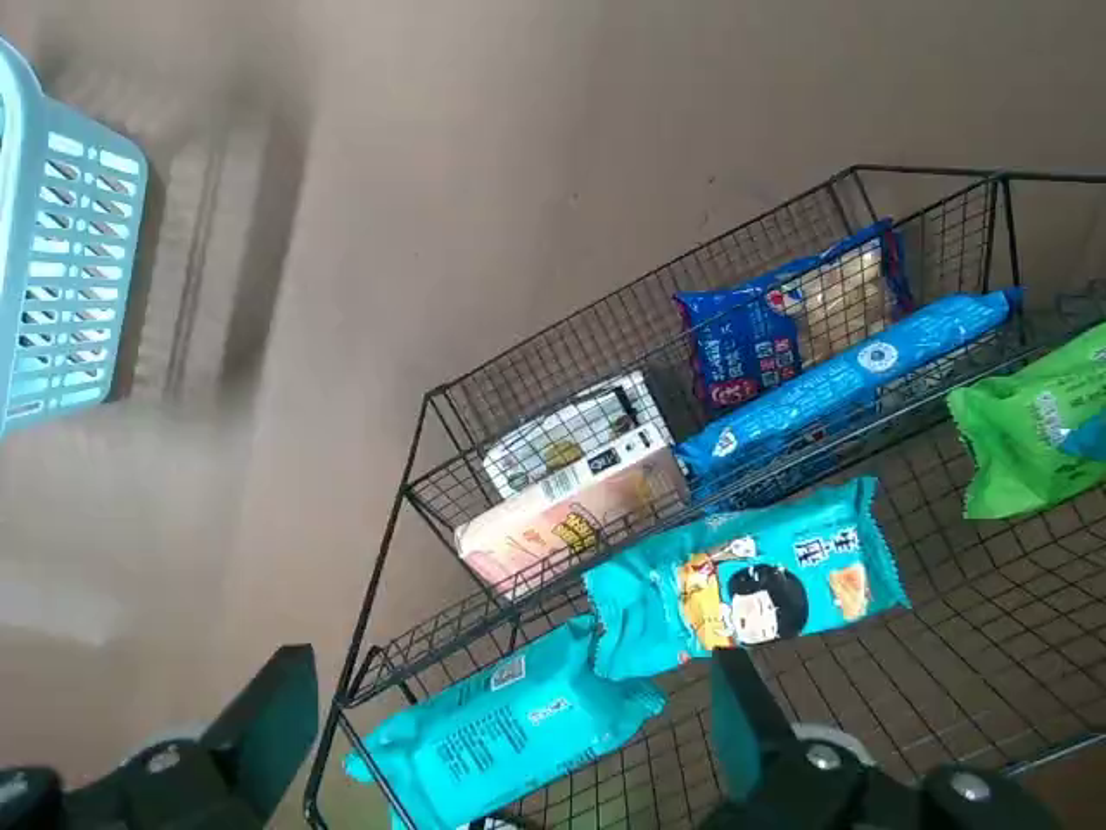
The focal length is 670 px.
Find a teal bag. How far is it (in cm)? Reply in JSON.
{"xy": [536, 716], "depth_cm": 26.0}
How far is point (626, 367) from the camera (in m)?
0.618
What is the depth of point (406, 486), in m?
0.416
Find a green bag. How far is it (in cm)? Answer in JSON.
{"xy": [1015, 419], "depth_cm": 23.3}
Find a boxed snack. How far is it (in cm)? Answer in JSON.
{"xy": [631, 479], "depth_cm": 43.8}
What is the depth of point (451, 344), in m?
0.626
